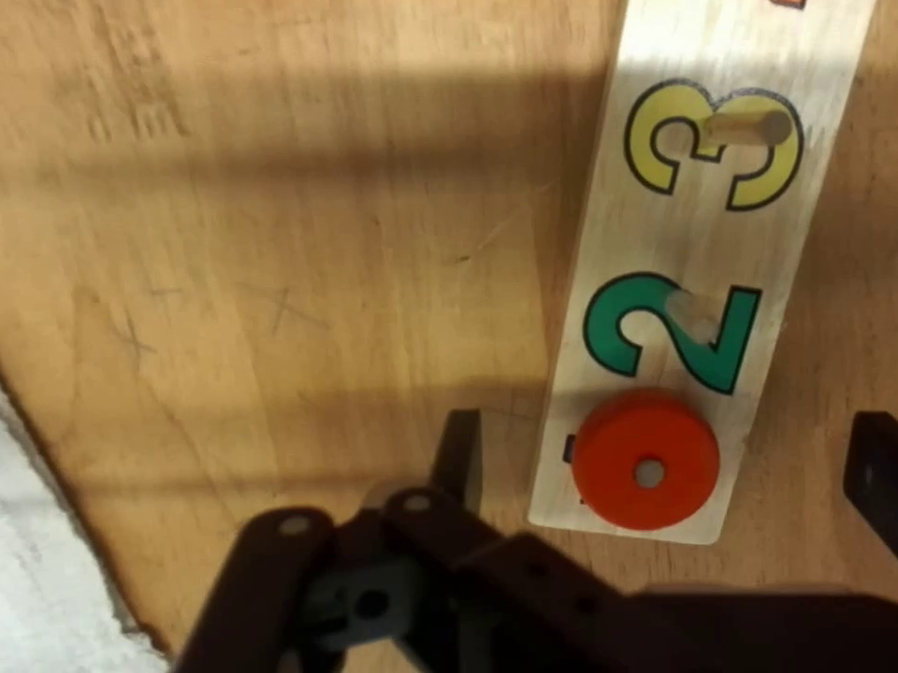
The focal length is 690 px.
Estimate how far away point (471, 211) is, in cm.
16.9
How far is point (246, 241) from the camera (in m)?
0.168
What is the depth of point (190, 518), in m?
0.190
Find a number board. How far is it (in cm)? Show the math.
Location: (699, 204)
Edge pixels: (580, 232), (792, 283)
Size in the image = sqrt((792 - 580)^2 + (283 - 232)^2) = 218 px
True size ≈ 5.4 cm
Depth = focal length * true size / size in the image = 690 * 5.4 / 218 = 17.1 cm
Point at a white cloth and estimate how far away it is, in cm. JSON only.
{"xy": [30, 606], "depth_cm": 18.7}
